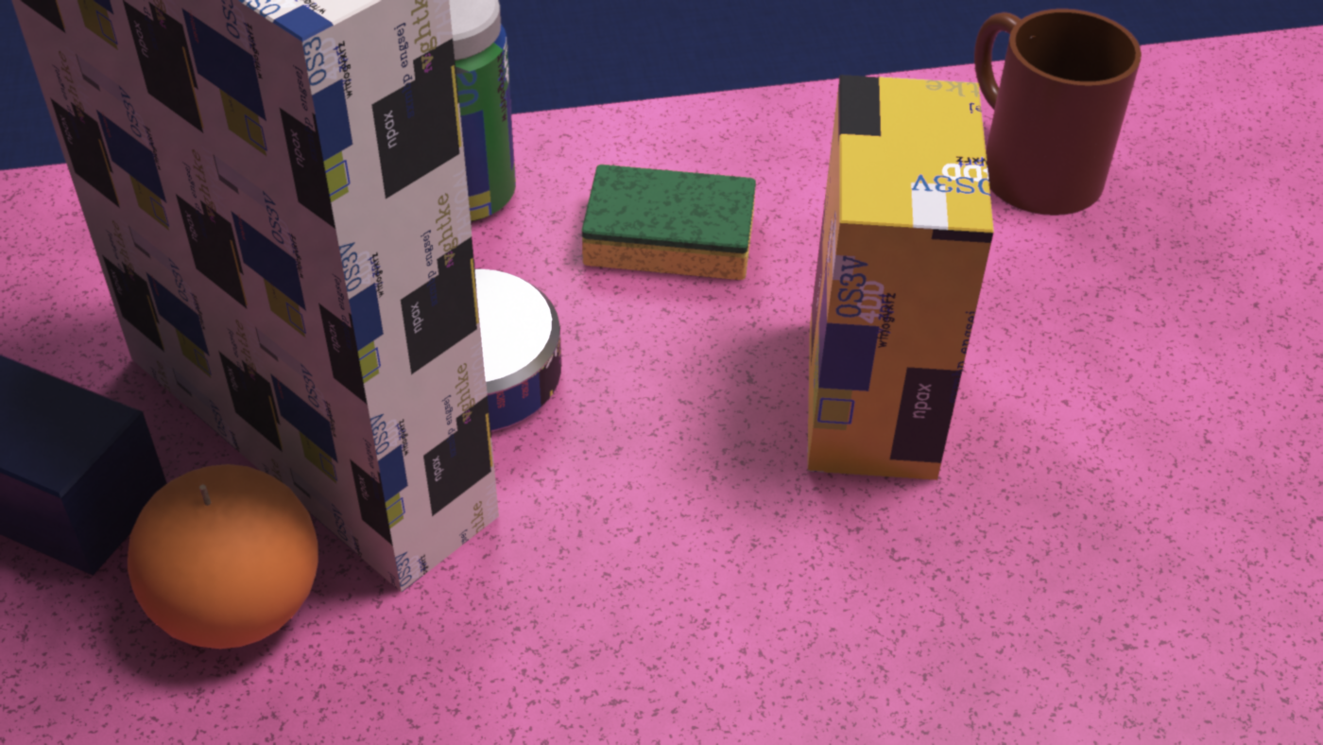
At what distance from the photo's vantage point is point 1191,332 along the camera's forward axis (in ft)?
2.636

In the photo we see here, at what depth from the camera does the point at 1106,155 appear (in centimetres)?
84.5

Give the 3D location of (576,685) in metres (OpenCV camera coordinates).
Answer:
(-0.035, 0.131, 0.655)

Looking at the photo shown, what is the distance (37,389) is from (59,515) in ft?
0.206

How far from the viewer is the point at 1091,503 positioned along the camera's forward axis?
0.726 m

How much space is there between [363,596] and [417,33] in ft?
0.902

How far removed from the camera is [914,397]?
0.693m

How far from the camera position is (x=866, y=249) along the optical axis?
2.073 ft

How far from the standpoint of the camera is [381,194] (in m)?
0.539

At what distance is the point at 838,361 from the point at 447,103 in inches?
8.80

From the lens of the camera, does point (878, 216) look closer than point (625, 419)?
Yes

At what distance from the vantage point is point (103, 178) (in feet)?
2.179

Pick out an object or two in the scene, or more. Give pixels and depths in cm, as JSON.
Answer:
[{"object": "mug", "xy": [1053, 115], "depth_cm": 81.8}, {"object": "sponge", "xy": [669, 221], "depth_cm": 81.7}]

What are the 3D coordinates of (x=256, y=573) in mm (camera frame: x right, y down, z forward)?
(-161, 80, 623)

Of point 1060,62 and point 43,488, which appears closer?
point 43,488

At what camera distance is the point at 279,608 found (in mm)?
636

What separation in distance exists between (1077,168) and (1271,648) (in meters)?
0.285

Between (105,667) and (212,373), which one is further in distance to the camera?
(212,373)
